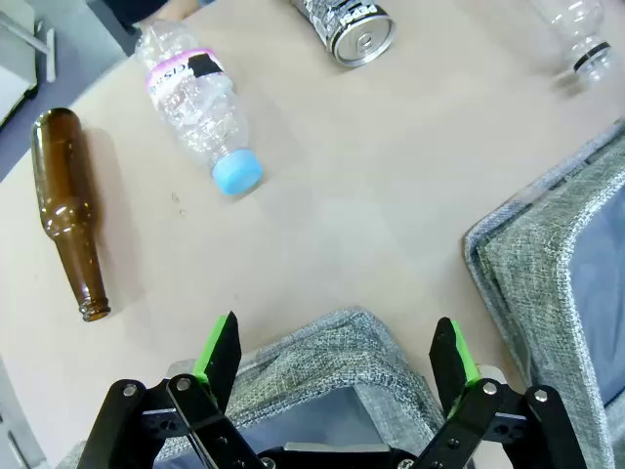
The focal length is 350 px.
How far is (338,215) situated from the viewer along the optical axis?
0.801 ft

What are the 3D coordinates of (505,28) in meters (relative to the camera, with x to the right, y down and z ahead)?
(0.168, -0.183, 0.238)

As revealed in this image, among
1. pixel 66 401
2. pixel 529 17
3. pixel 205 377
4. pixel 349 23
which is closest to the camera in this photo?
pixel 205 377

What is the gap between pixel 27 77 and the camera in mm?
1085

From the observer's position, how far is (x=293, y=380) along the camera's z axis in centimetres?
15.3

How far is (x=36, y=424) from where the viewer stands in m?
0.270

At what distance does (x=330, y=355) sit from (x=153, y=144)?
224 millimetres

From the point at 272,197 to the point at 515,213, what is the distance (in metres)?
0.174

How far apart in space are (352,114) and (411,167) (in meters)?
0.059

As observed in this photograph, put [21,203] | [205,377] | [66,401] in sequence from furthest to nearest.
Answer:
1. [21,203]
2. [66,401]
3. [205,377]

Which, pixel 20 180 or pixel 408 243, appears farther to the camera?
pixel 20 180

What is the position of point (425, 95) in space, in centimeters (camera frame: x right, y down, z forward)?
(8.5, -10.9, 24.3)

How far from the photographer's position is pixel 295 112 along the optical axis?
0.256 m

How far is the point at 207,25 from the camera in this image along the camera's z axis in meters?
0.278

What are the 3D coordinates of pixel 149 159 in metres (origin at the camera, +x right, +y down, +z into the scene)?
(-0.136, -0.067, 0.271)

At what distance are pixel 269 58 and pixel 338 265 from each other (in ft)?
0.579

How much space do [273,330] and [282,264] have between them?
47 millimetres

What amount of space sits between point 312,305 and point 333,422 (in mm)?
84

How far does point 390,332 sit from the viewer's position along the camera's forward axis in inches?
9.11

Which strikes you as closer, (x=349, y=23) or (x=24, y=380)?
(x=349, y=23)

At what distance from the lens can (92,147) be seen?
0.283 meters

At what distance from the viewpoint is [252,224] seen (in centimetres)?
25.2

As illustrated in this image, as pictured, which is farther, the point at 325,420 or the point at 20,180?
the point at 20,180
